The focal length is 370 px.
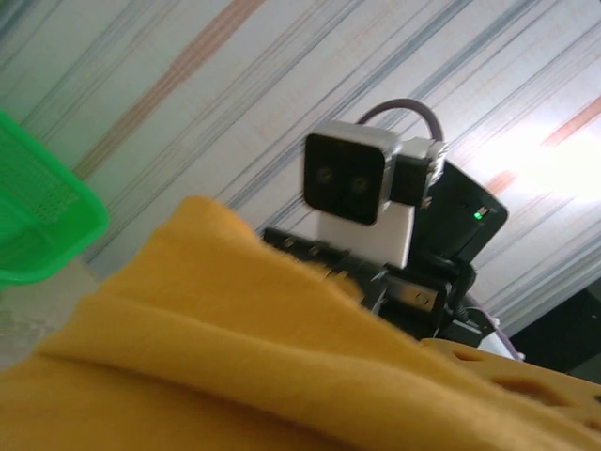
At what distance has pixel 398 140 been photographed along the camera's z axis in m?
0.164

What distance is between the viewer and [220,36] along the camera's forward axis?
59.6cm

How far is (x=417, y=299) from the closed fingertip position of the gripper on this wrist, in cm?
10.5

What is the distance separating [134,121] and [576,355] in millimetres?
992

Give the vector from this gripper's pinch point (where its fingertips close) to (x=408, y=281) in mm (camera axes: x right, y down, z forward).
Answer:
(56, -5, 90)

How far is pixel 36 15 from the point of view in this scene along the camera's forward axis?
22.62 inches

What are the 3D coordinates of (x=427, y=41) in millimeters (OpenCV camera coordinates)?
(220, -305, 610)

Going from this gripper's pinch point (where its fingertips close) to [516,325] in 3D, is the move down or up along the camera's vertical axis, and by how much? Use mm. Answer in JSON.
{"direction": "down", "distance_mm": 187}

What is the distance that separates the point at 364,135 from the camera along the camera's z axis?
0.166m

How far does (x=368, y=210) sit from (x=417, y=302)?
0.052 metres

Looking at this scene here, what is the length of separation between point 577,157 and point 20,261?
3.120 feet

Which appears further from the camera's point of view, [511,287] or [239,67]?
[511,287]

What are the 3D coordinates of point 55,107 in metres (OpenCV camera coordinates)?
(-0.410, -0.197, 0.616)

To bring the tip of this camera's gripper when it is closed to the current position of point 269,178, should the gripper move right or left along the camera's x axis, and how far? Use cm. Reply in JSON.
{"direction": "left", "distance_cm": 5.1}

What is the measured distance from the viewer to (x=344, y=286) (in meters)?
0.161

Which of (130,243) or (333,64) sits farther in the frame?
(130,243)

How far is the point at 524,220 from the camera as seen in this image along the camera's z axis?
0.711m

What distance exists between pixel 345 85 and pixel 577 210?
521 mm

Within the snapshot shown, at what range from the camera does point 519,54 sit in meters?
0.621

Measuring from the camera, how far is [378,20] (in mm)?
598

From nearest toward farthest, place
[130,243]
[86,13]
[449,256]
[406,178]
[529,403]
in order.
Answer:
[529,403] < [406,178] < [449,256] < [86,13] < [130,243]

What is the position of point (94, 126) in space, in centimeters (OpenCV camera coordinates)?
(-35.1, -16.7, 62.9)

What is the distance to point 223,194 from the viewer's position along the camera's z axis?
674 millimetres

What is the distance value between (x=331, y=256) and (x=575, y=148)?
0.712 m

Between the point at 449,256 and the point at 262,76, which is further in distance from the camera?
the point at 262,76

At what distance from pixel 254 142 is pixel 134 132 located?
0.209m

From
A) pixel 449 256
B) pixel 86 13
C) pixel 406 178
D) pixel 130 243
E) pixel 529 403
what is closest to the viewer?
pixel 529 403
